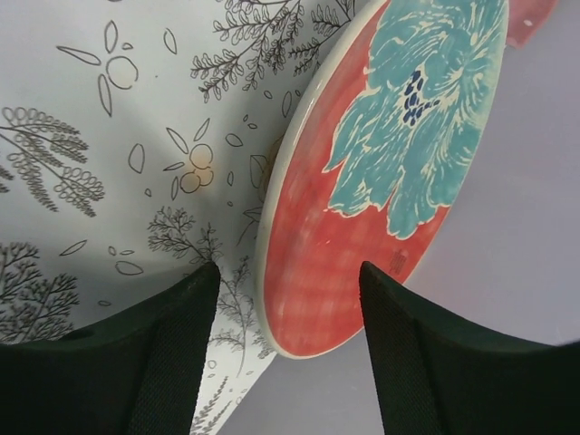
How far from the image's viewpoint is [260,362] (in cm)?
22.5

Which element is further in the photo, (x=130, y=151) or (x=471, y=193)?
(x=471, y=193)

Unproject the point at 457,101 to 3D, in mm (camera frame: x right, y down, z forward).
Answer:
(107, -77, 226)

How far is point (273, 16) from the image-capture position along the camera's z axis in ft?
0.383

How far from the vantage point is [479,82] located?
0.222 meters

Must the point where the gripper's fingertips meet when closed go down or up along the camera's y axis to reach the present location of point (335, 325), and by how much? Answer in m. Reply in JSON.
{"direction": "down", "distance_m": 0.047}

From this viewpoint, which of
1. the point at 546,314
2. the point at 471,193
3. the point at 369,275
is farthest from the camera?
the point at 471,193

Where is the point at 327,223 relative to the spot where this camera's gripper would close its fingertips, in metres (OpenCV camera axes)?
(0.021, -0.018, 0.034)

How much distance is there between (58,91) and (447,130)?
22.7cm

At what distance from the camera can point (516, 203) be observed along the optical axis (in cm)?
28.0

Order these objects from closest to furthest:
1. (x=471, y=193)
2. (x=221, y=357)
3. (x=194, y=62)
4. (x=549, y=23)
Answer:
(x=194, y=62) < (x=221, y=357) < (x=471, y=193) < (x=549, y=23)

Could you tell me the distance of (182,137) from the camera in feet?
0.367

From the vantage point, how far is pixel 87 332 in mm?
75

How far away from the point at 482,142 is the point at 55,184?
32.6cm

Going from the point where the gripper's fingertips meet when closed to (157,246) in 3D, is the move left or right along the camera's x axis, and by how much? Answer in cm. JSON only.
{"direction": "left", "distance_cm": 4.5}

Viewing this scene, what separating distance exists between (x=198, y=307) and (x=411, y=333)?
0.069 metres

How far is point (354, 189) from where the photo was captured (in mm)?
189

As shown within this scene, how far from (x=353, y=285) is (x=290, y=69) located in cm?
15.0

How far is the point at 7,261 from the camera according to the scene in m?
0.091

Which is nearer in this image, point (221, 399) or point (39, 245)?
point (39, 245)

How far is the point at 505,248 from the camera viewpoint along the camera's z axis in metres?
0.266

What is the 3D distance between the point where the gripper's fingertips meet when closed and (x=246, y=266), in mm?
27

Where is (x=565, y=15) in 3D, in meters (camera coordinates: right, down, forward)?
(0.277, -0.207, 0.356)

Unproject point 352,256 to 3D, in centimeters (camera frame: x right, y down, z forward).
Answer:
(3.9, 2.2, 22.2)

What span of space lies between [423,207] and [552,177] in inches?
4.41

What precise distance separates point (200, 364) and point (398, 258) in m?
0.187
